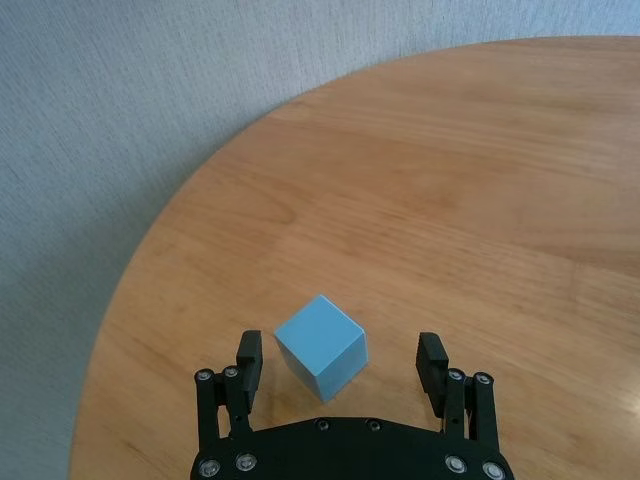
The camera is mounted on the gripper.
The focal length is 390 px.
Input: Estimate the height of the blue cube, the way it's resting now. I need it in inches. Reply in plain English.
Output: I'd say 1.2 inches.
